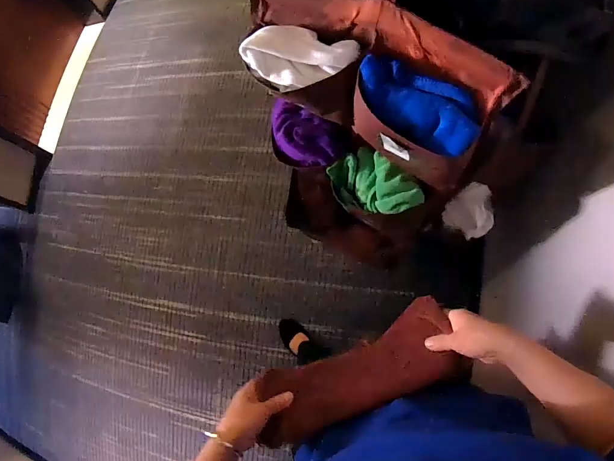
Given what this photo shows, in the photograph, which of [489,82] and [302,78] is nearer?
[489,82]

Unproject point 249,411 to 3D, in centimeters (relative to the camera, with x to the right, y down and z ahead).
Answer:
(-7.4, 22.5, 42.1)

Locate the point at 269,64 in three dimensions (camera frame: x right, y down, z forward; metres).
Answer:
(-0.050, -0.214, 0.445)

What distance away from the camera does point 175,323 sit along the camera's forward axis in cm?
130.7

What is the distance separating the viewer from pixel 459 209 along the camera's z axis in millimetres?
748

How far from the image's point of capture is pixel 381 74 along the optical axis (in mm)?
412

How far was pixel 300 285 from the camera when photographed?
1278 mm

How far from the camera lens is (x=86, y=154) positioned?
1493 mm

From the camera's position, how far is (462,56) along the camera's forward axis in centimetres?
37.1

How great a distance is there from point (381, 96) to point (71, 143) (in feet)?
5.516

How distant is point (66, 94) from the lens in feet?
5.201

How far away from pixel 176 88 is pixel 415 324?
1.451 metres

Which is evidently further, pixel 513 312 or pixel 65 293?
pixel 65 293

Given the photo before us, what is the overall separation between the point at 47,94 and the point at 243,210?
1348mm

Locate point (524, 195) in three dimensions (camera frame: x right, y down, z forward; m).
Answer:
(0.456, -0.076, 0.686)

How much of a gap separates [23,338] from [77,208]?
68.5 cm

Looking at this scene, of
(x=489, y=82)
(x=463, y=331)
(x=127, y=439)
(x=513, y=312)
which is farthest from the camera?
(x=127, y=439)

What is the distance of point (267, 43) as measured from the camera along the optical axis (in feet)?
1.426

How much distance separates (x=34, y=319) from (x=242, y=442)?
1.497 m

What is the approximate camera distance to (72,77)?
1.591 metres

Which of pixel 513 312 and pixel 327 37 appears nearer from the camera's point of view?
pixel 327 37

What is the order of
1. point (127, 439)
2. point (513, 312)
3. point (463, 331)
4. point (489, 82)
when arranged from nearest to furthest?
point (489, 82) < point (463, 331) < point (513, 312) < point (127, 439)

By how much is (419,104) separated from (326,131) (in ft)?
0.713
